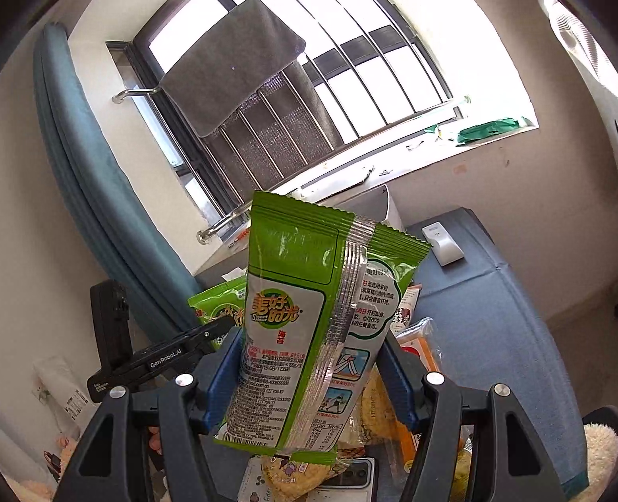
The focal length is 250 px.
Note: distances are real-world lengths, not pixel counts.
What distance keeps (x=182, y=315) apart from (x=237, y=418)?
76.3 cm

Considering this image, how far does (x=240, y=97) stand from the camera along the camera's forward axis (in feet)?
2.834

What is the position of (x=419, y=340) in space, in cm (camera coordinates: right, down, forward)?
(10.9, 8.7, 21.1)

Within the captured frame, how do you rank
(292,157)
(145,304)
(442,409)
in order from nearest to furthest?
(442,409) < (145,304) < (292,157)

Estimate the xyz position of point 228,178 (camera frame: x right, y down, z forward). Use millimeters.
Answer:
(-394, -358, 1120)

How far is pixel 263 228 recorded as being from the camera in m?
0.088

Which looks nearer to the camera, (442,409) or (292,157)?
(442,409)

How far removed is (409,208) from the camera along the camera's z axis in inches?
20.99

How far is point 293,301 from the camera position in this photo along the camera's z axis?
89mm

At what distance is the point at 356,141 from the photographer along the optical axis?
2.892 feet

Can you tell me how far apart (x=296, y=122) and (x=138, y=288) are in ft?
2.877

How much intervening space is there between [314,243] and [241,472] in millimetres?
313

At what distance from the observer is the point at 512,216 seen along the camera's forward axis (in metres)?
0.450

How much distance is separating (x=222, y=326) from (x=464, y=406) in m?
0.231

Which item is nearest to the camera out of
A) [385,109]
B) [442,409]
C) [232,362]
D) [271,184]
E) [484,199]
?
[442,409]

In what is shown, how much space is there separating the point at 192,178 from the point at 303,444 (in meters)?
1.228

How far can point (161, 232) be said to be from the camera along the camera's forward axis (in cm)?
80.8

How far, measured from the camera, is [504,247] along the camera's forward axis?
1.613 ft

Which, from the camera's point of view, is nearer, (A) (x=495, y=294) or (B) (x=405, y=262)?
(B) (x=405, y=262)

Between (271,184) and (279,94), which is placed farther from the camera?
(271,184)

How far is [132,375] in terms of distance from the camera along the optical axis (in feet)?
0.472

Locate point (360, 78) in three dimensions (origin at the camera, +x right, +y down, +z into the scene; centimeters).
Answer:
(19.2, -66.0, 74.6)

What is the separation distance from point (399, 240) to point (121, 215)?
82.6 centimetres
